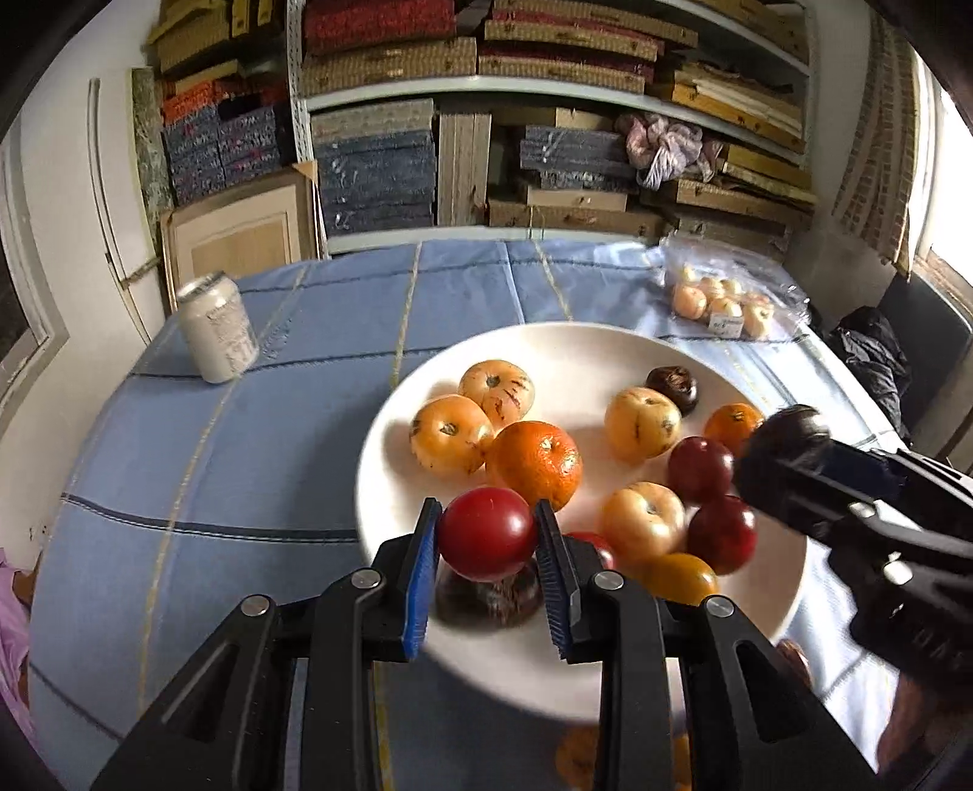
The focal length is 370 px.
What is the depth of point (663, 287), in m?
0.403
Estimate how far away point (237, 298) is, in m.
0.262
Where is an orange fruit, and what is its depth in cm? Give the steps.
Location: (532, 457)
Edges: (495, 439), (578, 486)
Size in pixels = sqrt((578 - 495)^2 + (486 - 439)^2) = 95 px
Physical size: about 4.6 cm
Distance from the camera = focal length * physical size / size in pixels = 370 * 4.6 / 95 = 17.9 cm
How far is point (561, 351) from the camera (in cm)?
27.1
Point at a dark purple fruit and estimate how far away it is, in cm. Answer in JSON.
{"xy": [670, 380], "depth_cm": 23.5}
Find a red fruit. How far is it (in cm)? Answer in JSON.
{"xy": [721, 536], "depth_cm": 14.5}
